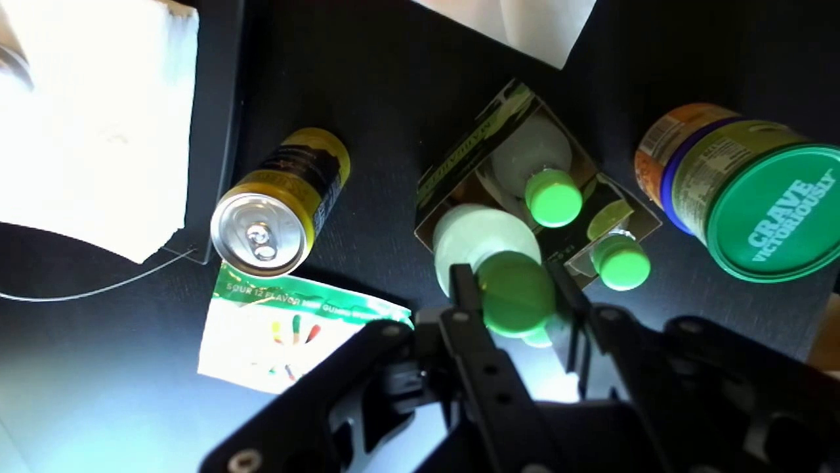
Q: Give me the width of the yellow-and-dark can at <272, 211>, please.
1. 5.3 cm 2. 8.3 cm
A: 1. 5.3 cm
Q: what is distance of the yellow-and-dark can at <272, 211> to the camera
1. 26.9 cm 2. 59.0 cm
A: 1. 26.9 cm
